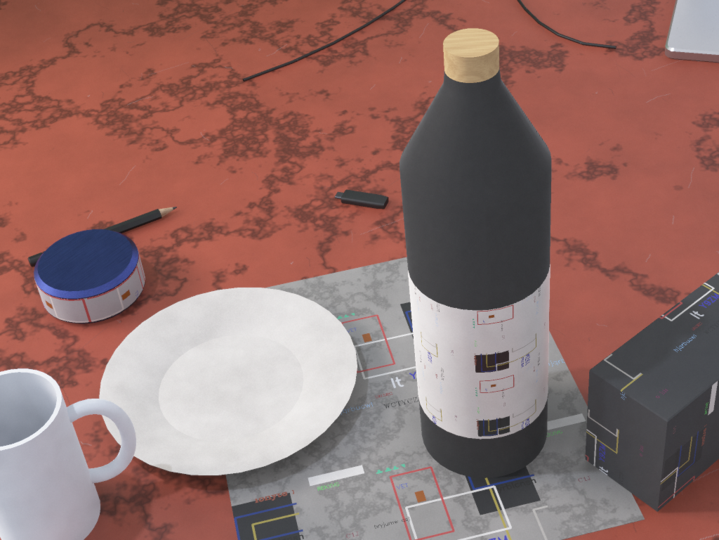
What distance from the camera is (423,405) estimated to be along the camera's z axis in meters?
0.83

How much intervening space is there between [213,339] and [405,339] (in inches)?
5.85

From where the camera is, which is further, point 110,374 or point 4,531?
point 110,374

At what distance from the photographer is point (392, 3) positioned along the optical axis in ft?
4.38

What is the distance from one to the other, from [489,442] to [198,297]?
0.28 meters

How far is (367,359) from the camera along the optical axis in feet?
3.04

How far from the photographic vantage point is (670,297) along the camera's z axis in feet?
3.12

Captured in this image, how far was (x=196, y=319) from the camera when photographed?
3.155ft

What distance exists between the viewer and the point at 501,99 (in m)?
0.67

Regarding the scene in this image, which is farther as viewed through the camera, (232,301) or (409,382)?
(232,301)

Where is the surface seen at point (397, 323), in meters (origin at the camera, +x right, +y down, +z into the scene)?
(0.030, 0.042, 0.955)

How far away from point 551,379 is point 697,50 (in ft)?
1.49

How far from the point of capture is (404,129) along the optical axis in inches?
45.40

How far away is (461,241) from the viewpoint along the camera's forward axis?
0.70 m

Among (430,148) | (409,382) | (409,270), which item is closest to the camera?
(430,148)

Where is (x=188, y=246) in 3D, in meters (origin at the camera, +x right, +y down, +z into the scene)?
(-0.146, -0.020, 1.050)

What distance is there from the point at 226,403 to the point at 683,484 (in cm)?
32.7
